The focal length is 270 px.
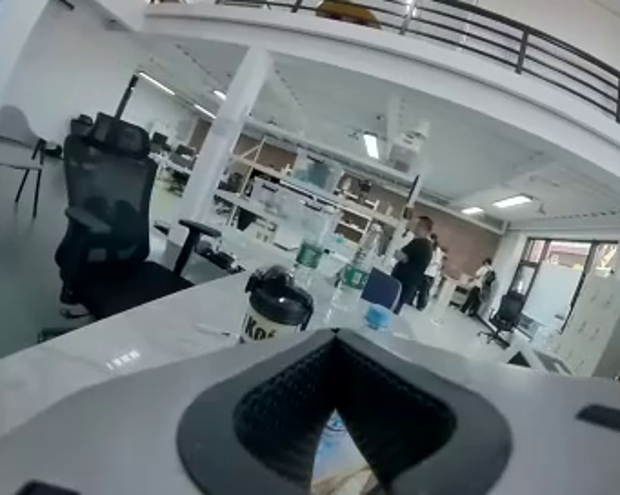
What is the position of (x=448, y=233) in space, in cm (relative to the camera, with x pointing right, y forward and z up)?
(324.9, 603.8, 24.7)

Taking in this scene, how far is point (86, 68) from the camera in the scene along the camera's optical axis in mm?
3342

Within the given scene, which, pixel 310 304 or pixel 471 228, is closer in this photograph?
pixel 310 304

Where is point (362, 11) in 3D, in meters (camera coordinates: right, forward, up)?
(0.573, 2.389, 2.666)

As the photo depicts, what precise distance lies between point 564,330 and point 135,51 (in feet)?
28.234

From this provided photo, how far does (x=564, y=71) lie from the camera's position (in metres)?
1.745

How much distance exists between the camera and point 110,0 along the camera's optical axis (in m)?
2.266

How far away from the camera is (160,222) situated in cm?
322.2

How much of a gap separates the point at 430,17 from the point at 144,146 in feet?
10.291

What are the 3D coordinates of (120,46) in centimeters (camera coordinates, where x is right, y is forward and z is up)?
(-359.7, 368.8, 349.4)

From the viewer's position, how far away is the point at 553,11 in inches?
68.64

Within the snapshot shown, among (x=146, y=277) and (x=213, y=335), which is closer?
(x=213, y=335)

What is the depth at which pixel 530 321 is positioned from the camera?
4664 millimetres

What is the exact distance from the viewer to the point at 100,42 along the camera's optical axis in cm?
328.8

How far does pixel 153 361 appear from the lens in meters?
0.408

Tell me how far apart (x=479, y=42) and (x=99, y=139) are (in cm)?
338.1

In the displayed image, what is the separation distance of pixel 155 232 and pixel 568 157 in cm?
439.7

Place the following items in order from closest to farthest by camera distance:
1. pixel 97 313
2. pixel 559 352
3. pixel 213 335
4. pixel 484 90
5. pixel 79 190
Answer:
pixel 213 335, pixel 97 313, pixel 79 190, pixel 484 90, pixel 559 352

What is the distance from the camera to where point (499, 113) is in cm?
184.8

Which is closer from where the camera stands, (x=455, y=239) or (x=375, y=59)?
(x=375, y=59)

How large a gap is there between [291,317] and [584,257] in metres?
5.740

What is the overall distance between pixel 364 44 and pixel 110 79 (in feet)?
15.738

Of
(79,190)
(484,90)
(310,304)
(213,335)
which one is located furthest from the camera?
(484,90)
